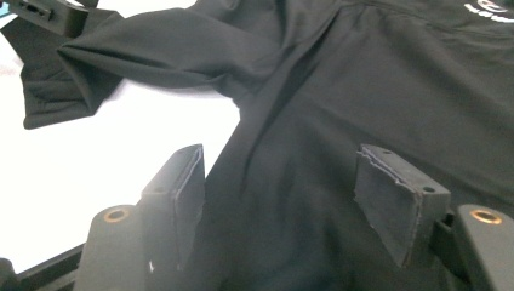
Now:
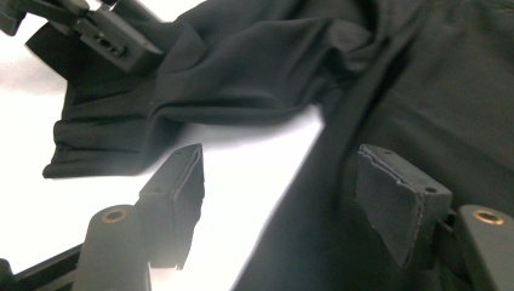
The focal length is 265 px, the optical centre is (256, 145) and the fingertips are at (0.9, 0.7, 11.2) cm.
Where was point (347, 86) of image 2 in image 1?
[257, 90]
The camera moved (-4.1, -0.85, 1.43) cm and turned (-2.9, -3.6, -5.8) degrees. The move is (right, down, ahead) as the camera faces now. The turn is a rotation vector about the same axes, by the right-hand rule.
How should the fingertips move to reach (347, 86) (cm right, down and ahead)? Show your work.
Match in image 1: (257, 90)
Lens distortion: small
Corrected for the turn = (257, 90) rotated by (2.9, 3.6, 5.8) degrees = (280, 77)
Disparity in x = 280 − 347 = -67 px
Pixels from centre = 280 − 256 = 24 px
Depth = (focal length × move right − pixels from centre × move ahead) / disparity = (265 × (-4.1) − 24 × 1.43) / (-67) = (-1086.5 − 34.32) / (-67) = -1120.82 / (-67) = 16.7 cm
Right of the camera = (x − centre x) × depth / focal length = (347 − 256) × 16.7 / 265 = 5.7 cm
Down from the camera = (y − centre y) × depth / focal length = (86 − 145) × 16.7 / 265 = -3.7 cm
Offset = (right, down, depth) − fingertips = (5.7, -3.7, 16.7) − (0.9, 0.7, 11.2) = (4.8, -4.4, 5.5) cm
Between the fingers? no
